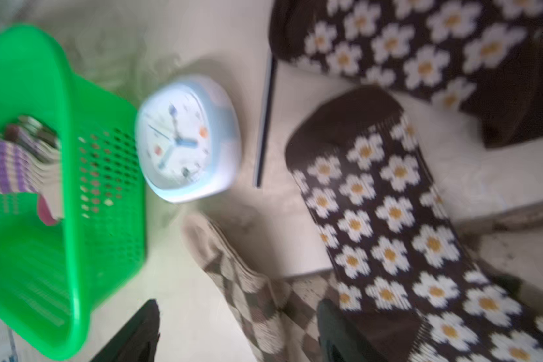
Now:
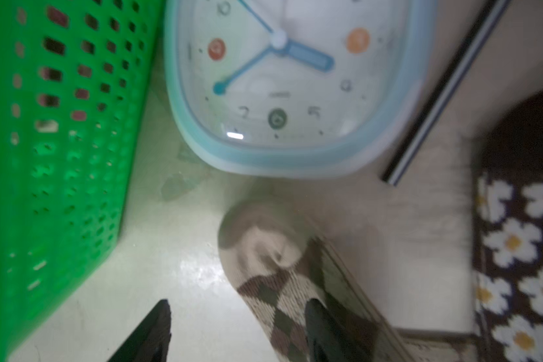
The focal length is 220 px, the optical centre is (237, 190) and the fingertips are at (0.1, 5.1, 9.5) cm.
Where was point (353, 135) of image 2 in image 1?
[209, 170]
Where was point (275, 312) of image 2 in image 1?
[222, 278]
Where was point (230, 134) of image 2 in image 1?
[169, 184]
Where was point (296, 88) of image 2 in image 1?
[187, 157]
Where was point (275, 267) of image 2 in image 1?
[218, 251]
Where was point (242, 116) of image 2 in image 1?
[172, 175]
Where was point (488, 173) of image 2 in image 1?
[290, 167]
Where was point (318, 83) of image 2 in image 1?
[194, 153]
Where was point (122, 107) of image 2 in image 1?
[129, 186]
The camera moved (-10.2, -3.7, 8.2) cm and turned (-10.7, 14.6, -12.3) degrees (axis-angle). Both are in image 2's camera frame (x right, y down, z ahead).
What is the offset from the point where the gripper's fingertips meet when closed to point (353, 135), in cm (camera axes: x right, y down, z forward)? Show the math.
In image 1: (209, 170)
Lens distortion: small
Corrected for the turn = (209, 170) rotated by (10.7, -14.6, 12.3) degrees = (157, 112)
Shift in x = 157 − 353 = -196 px
Pixels from centre = 157 − 237 = -80 px
Depth = (focal length × move right − pixels from centre × move ahead) ÷ shift = (220 × (-10.2) − (-80) × 8.2) ÷ (-196) = (-2244 − (-656)) ÷ (-196) = -1588 ÷ (-196) = 8.1 cm
Right of the camera = (x − centre x) × depth ÷ focal length = (353 − 237) × 8.1 ÷ 220 = 4.3 cm
Down from the camera = (y − centre y) × depth ÷ focal length = (135 − 190) × 8.1 ÷ 220 = -2.0 cm
From the fingertips = (right, down, depth) − fingertips = (4.3, -2.0, 8.1) − (0.1, 5.1, 9.5) = (4.2, -7.1, -1.4) cm
Between the fingers? no
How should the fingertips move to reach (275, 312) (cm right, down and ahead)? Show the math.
In image 1: (222, 278)
Lens distortion: small
Corrected for the turn = (222, 278) rotated by (10.7, -14.6, 12.3) degrees = (151, 226)
Shift in x = 151 − 275 = -124 px
Pixels from centre = 151 − 237 = -86 px
Depth = (focal length × move right − pixels from centre × move ahead) ÷ shift = (220 × (-10.2) − (-86) × 8.2) ÷ (-124) = (-2244 − (-705.2)) ÷ (-124) = -1538.8 ÷ (-124) = 12.4 cm
Right of the camera ≈ 2.1 cm
Down from the camera ≈ 6.5 cm
From the fingertips = (right, down, depth) − fingertips = (2.1, 6.5, 12.4) − (0.1, 5.1, 9.5) = (2.0, 1.4, 2.9) cm
Between the fingers? no
